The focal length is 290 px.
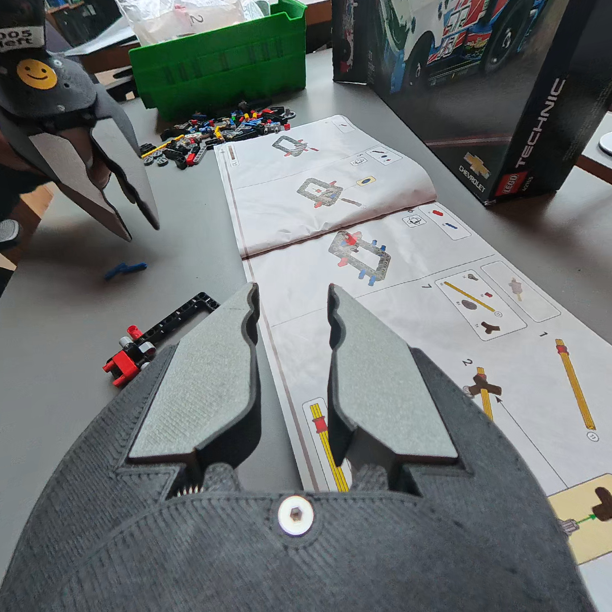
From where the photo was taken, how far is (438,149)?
13.30 inches

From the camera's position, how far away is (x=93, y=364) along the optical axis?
0.215m

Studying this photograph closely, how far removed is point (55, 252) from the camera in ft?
1.035

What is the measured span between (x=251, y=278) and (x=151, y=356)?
99mm

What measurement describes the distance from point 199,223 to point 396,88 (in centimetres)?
32.6

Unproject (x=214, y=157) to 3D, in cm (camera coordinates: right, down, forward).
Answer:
(-13.2, -21.0, 41.7)

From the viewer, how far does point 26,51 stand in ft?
0.760

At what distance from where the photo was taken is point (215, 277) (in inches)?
10.24

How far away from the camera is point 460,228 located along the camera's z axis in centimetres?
25.7

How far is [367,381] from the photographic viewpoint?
0.268ft

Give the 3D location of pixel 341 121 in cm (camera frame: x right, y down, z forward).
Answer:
(4.8, -26.6, 43.4)

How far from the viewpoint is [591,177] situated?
28.7 cm

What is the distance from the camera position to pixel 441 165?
0.332 meters

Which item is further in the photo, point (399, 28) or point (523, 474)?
point (399, 28)

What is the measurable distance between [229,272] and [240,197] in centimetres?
11.5

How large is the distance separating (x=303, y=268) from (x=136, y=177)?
174 mm

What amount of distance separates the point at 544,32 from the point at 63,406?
0.402m

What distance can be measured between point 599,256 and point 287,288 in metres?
0.232

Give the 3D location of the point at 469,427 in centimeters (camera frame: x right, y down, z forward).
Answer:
(3.8, 2.9, 7.0)

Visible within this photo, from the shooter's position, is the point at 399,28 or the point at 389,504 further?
the point at 399,28
